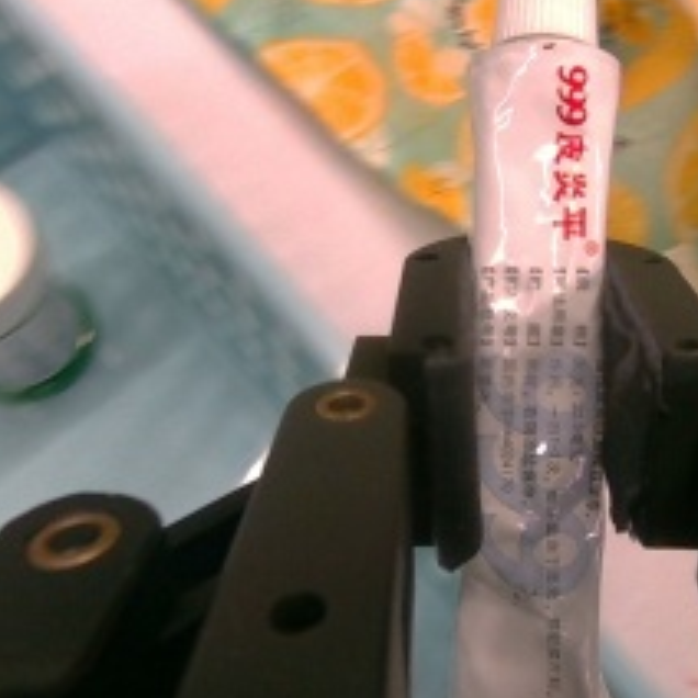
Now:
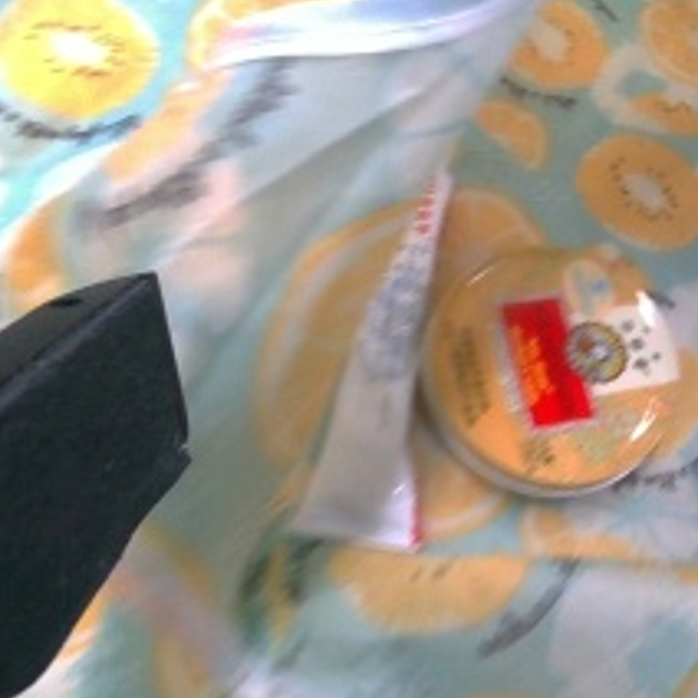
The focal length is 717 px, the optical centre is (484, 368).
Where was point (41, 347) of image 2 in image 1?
on the gripper
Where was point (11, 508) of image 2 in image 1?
on the gripper
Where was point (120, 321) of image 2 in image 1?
on the gripper
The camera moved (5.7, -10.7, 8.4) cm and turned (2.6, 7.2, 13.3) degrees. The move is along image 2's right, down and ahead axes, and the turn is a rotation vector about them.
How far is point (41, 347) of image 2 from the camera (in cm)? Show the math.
Same point in image 1: it moves with the camera, so can't triangulate
Estimated depth ~ 6.7 cm
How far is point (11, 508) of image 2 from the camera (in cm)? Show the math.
Same point in image 1: it moves with the camera, so can't triangulate
Estimated depth ~ 6.1 cm
